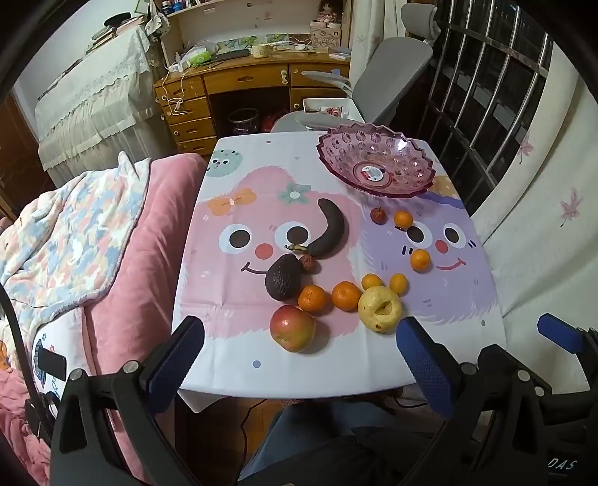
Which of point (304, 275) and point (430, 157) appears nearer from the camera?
point (304, 275)

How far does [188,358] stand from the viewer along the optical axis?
9.2 centimetres

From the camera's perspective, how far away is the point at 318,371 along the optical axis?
32.4 cm

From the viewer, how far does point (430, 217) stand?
460 mm

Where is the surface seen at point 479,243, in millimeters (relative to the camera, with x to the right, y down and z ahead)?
(433, -24, 425)

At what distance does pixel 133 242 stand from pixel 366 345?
2.306ft

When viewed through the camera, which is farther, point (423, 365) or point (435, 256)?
point (435, 256)

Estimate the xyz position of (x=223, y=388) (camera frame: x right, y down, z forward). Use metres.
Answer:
(-0.119, 0.216, 0.309)

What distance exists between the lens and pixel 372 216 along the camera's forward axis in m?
0.447

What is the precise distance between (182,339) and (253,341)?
11.06 inches

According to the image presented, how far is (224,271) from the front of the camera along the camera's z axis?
0.408 metres

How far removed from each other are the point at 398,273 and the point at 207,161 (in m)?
1.554

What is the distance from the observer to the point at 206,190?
50.8 cm

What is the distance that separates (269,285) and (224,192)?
27.5cm

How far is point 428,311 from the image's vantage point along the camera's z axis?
360 mm

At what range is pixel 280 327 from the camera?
0.307 m

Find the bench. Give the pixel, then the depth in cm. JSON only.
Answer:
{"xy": [337, 377], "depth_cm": 31.8}

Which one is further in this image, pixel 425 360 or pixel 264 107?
pixel 264 107
